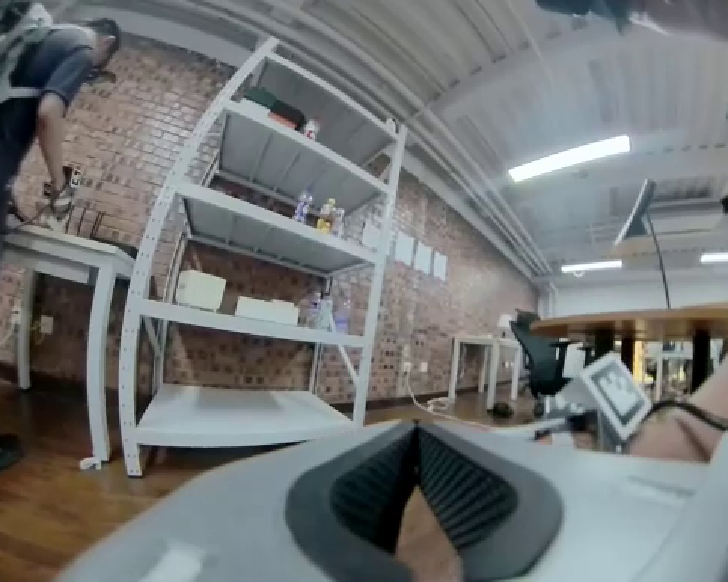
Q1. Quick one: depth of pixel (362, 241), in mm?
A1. Roughly 1785 mm.

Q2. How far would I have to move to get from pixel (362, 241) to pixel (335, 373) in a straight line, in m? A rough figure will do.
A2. Approximately 1.01 m.

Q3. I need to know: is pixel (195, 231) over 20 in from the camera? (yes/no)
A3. yes

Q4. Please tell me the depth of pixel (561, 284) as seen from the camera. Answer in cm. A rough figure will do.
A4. That's 385 cm.

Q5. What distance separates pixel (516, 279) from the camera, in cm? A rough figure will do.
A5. Depth: 348 cm.

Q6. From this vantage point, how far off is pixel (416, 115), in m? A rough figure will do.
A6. About 1.70 m from the camera.

